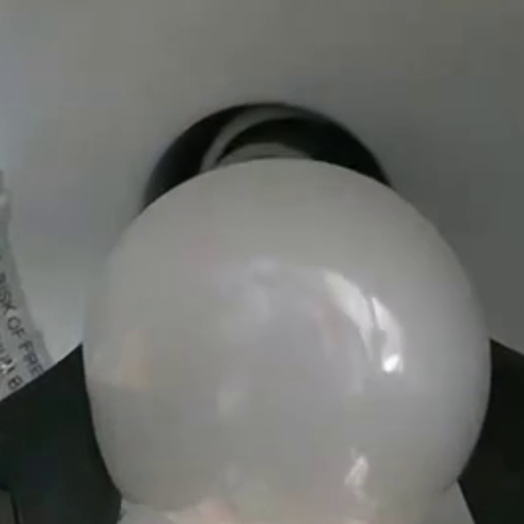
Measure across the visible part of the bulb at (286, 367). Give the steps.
Physical size ≈ 4.9 cm
Opposite edges: (86, 367), (487, 367)
Size in pixels = 487 − 86 = 401 px
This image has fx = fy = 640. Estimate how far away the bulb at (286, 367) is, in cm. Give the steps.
Depth = focal length × physical size / size in pixels = 640 × 4.9 / 401 = 7.8 cm
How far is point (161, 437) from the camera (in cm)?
7.6
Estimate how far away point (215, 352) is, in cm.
7.4
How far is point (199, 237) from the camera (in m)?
0.077
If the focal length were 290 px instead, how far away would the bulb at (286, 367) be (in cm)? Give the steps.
Depth = focal length × physical size / size in pixels = 290 × 4.9 / 401 = 3.5 cm
